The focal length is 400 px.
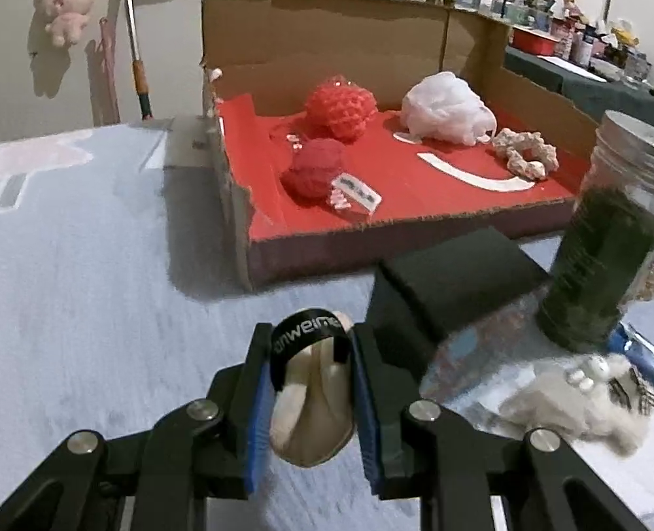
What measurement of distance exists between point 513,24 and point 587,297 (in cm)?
136.1

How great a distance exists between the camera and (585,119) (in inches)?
12.97

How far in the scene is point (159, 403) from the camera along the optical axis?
158mm

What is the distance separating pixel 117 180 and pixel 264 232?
17.9 cm

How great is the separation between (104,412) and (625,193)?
25.5cm

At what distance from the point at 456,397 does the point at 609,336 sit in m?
0.113

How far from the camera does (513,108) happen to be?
1.389ft

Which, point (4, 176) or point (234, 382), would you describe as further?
point (4, 176)

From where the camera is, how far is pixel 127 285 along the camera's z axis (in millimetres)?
208

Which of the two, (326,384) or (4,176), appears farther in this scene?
(4,176)

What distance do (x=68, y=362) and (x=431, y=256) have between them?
0.572ft

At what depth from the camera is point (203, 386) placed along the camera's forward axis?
16.8 centimetres

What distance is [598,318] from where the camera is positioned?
0.182m

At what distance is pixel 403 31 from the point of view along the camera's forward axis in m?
0.394

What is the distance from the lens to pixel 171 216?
260 millimetres

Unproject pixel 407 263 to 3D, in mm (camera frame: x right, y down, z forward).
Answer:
(30, 0, 147)

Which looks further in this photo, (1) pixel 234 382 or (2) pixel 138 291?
(2) pixel 138 291

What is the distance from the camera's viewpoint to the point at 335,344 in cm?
11.1

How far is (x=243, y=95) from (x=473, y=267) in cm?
32.8

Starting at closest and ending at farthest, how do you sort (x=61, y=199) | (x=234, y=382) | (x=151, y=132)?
(x=234, y=382) → (x=61, y=199) → (x=151, y=132)

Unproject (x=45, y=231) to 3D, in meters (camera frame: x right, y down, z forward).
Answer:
(-0.197, -0.020, 0.231)

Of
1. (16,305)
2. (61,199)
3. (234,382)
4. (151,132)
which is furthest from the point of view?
(151,132)

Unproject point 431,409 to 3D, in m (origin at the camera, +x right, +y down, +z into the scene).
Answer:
(0.022, 0.031, 0.081)
